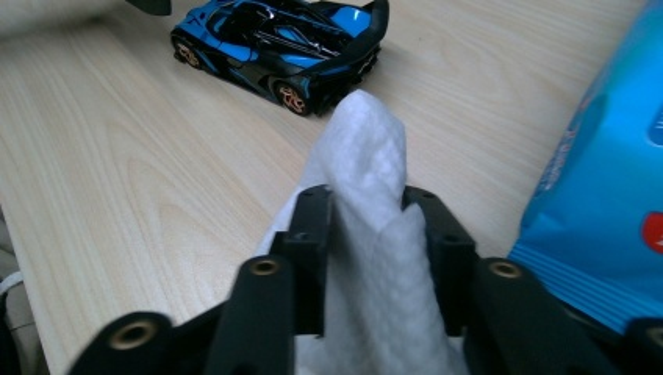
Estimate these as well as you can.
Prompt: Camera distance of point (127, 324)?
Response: Point (127, 324) sits about 5.5 centimetres away.

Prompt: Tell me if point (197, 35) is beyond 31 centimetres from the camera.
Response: no

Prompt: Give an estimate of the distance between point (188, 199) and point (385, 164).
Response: Roughly 10.9 centimetres.

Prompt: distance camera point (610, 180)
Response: About 8.7 centimetres from the camera.

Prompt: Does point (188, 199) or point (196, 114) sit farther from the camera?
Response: Point (196, 114), it's more distant.

